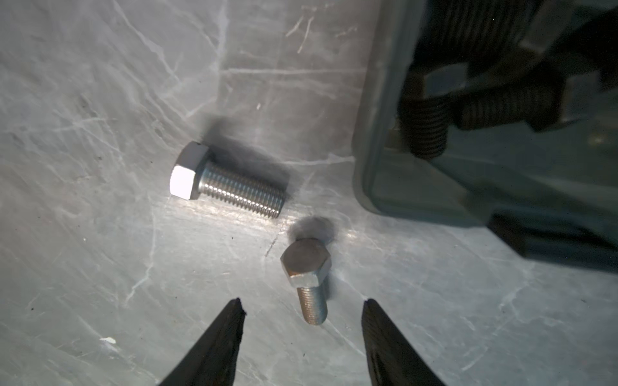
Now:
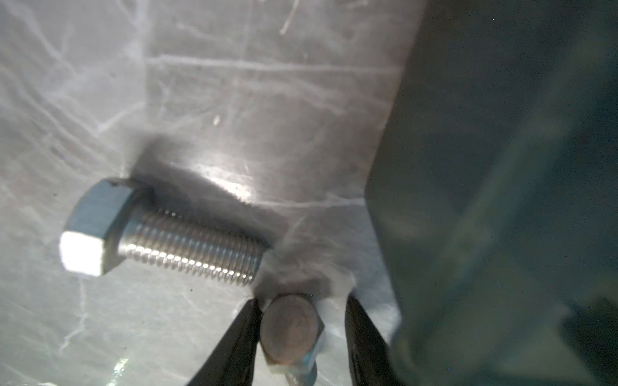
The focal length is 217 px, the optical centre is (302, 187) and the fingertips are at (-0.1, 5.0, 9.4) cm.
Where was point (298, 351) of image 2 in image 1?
[309, 267]
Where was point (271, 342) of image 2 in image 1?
[290, 262]
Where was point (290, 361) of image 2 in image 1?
[303, 273]
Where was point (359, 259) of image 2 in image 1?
[353, 206]
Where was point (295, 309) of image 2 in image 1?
[309, 245]
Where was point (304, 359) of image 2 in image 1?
[314, 273]
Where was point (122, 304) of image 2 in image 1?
[180, 253]
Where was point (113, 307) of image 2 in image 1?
[174, 255]
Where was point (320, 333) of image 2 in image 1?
[327, 259]
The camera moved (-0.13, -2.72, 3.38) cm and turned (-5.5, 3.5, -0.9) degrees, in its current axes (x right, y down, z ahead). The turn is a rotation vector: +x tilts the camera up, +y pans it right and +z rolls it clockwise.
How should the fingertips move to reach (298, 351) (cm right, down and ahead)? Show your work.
In image 1: (309, 267)
Lens distortion: small
With the camera's turn undone = (309, 267) rotated by (5.5, -3.5, 0.9) degrees = (295, 244)
Shift in y = 244 - 351 = -107 px
Pixels from centre = 244 - 187 = 57 px
Depth = (focal length * move down - pixels from centre * move ahead) / shift = (217 * (-2.72) - 57 * 3.38) / (-107) = (-590.24 - 192.66) / (-107) = -782.9 / (-107) = 7.3 cm
Right of the camera: about -0.1 cm
Down from the camera: about 5.2 cm
From the fingertips = (right, down, depth) - fingertips = (-0.1, 5.2, 7.3) - (-0.1, 5.0, 9.4) = (0.0, 0.2, -2.1) cm
Between the fingers? yes
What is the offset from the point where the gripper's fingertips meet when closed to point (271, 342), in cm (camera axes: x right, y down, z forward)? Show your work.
In image 1: (290, 262)
Lens distortion: small
With the camera's turn undone = (290, 262) rotated by (5.5, -3.5, 0.9) degrees = (276, 239)
Shift in y = 239 - 342 = -103 px
Pixels from centre = 239 - 187 = 52 px
Depth = (focal length * move down - pixels from centre * move ahead) / shift = (217 * (-2.72) - 52 * 3.38) / (-103) = (-590.24 - 175.76) / (-103) = -766 / (-103) = 7.4 cm
Right of the camera: about -1.1 cm
Down from the camera: about 5.0 cm
From the fingertips = (right, down, depth) - fingertips = (-1.1, 5.0, 7.4) - (-0.1, 5.0, 9.4) = (-1.0, 0.0, -2.0) cm
Between the fingers? yes
